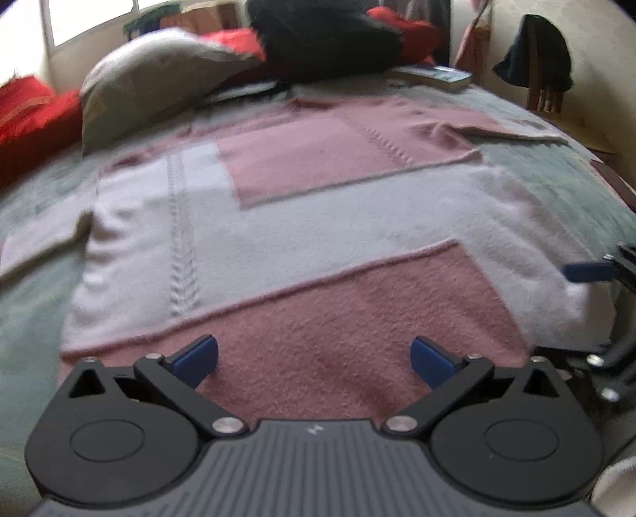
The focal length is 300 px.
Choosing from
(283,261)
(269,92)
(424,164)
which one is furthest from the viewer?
(269,92)

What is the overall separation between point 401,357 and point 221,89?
70.7 centimetres

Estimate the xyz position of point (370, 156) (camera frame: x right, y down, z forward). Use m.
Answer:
(0.059, -0.119, 0.298)

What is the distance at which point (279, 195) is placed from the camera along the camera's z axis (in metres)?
0.251

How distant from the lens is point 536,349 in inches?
5.82

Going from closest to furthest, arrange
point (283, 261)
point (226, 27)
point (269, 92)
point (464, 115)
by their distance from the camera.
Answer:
point (283, 261) < point (464, 115) < point (269, 92) < point (226, 27)

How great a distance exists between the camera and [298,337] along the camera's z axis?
15.9 centimetres

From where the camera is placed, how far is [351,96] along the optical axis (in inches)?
20.07

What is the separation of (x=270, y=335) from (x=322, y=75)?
26.26 inches

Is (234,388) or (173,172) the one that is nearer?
(234,388)

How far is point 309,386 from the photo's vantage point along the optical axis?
0.141 metres

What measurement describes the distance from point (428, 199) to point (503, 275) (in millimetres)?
95

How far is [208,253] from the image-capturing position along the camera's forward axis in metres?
0.206

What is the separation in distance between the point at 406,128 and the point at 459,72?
0.681 metres

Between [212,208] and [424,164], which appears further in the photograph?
[424,164]

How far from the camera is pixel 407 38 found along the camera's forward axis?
0.739 m

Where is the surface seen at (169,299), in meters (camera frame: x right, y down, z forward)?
(-0.096, 0.020, 0.178)

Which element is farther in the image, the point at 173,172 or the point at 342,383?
the point at 173,172

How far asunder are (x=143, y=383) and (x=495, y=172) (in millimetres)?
347

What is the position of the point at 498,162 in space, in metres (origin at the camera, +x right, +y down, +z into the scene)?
(0.233, -0.135, 0.308)

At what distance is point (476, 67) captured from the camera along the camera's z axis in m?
1.509

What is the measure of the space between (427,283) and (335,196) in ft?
0.366

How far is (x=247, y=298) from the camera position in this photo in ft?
0.581
